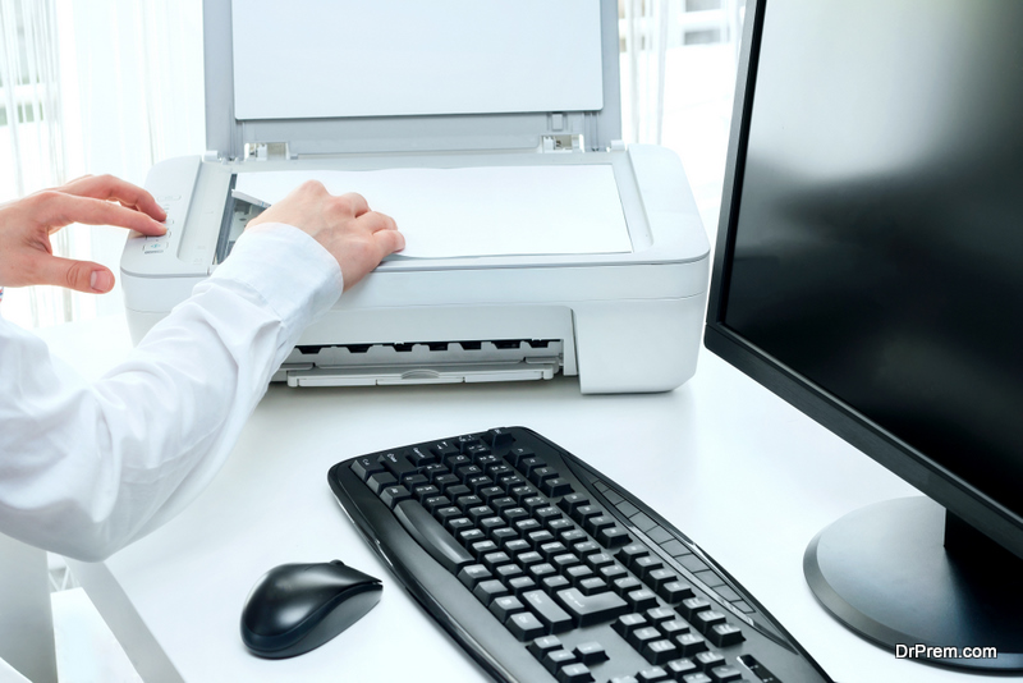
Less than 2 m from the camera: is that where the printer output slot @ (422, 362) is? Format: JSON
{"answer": true}
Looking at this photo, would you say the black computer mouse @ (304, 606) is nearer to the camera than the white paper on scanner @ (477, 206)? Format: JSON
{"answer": true}
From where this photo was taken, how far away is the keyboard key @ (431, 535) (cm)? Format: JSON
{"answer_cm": 84.4}
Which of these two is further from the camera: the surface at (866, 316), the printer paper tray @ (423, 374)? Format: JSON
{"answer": "printer paper tray @ (423, 374)"}
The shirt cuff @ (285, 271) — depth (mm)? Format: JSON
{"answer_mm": 957}
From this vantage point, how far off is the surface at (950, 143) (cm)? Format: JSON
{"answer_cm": 76.8}
